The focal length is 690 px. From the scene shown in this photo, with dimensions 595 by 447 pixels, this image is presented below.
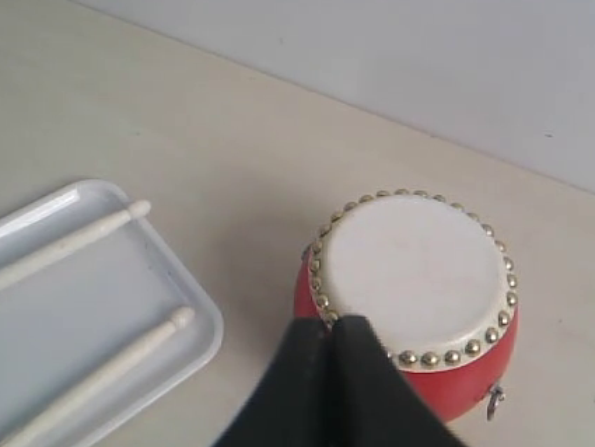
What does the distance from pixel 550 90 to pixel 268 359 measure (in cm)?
29.9

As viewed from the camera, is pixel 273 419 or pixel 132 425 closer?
pixel 273 419

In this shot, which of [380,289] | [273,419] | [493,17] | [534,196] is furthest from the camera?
[534,196]

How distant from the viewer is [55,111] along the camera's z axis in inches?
25.16

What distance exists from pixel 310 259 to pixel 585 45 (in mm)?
260

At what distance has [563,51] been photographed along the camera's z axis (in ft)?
1.643

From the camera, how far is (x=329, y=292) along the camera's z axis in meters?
0.401

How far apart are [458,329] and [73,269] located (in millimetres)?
295

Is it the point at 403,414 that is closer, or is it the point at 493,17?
the point at 403,414

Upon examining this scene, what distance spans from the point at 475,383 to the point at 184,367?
7.66 inches

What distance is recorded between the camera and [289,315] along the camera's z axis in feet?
1.681

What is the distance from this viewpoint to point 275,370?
9.8cm

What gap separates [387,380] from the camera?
0.308 ft

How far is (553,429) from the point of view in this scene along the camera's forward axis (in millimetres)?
460

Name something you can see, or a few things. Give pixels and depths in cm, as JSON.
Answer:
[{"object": "red drum", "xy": [415, 296], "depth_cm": 39.7}, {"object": "white tray", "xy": [14, 359], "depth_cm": 48.4}]

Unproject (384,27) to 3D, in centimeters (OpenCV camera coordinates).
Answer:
(7.3, -16.5, 56.9)

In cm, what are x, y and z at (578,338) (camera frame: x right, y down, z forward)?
(20.3, 8.2, 50.1)

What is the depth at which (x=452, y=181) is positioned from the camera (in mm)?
594
